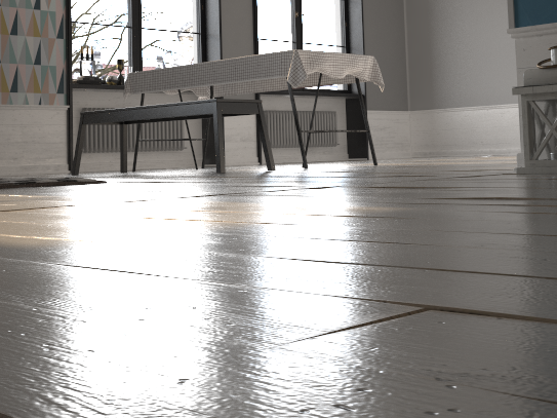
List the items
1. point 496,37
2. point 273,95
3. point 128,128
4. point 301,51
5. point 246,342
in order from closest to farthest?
point 246,342
point 301,51
point 128,128
point 273,95
point 496,37

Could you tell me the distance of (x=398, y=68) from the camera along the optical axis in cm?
1143

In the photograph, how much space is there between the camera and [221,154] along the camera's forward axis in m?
5.54

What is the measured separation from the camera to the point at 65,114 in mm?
8090

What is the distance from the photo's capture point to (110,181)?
14.9 ft

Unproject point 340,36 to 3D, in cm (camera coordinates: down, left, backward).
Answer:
(-214, -77, -1117)

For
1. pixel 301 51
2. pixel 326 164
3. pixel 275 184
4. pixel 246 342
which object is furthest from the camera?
pixel 326 164

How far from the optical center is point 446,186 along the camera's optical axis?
255 centimetres

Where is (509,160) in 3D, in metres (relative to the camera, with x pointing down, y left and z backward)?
(-0.35, -1.69, -6.64)

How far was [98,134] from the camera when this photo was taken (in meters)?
8.59

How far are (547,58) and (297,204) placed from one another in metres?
2.11

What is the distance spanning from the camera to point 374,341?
524mm

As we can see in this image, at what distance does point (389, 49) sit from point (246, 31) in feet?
8.01

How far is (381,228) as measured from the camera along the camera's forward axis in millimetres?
1256

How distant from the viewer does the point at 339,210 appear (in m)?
1.66

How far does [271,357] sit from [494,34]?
10.6 m

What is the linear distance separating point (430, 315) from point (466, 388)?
0.19m

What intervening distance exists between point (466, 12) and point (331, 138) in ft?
7.43

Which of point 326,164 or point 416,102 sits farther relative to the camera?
point 416,102

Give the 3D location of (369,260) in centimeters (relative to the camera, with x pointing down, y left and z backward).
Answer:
(5, -9, -90)

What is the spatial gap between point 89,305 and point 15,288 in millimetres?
131

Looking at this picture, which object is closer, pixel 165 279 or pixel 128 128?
pixel 165 279
